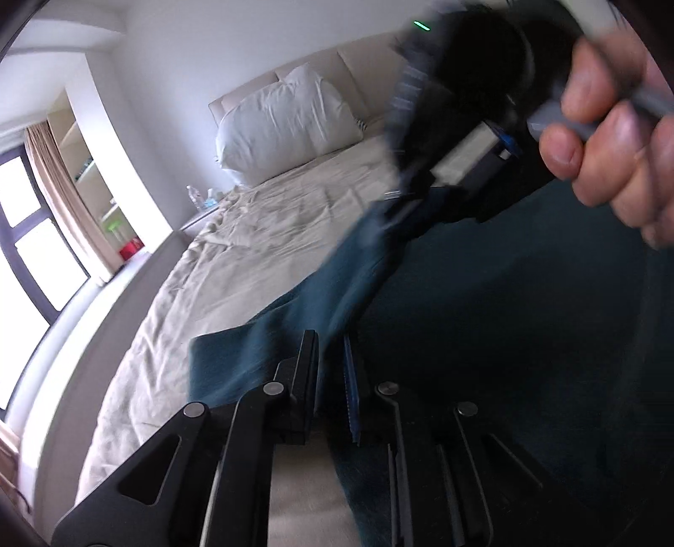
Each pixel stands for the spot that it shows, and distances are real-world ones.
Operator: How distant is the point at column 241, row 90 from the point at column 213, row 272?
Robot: about 1.647 metres
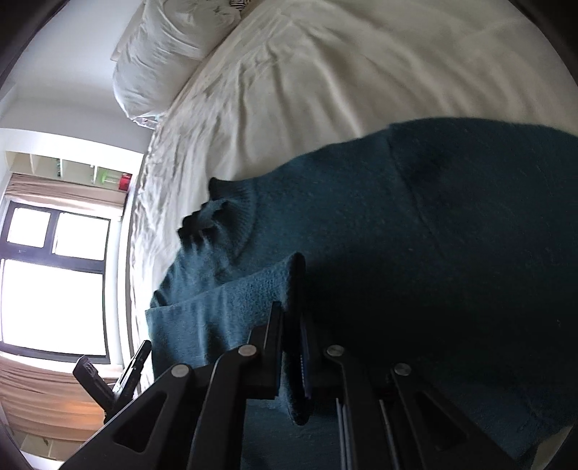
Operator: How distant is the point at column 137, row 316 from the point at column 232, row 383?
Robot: about 0.642 metres
